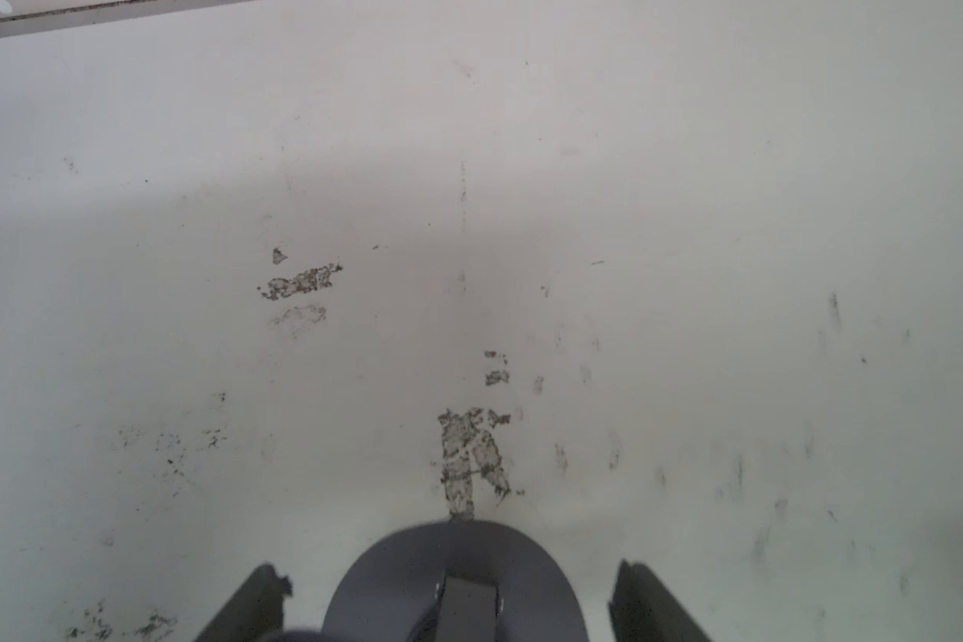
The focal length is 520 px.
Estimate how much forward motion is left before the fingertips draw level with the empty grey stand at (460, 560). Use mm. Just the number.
51
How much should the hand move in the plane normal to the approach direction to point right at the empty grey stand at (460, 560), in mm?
right: 2, down: 56
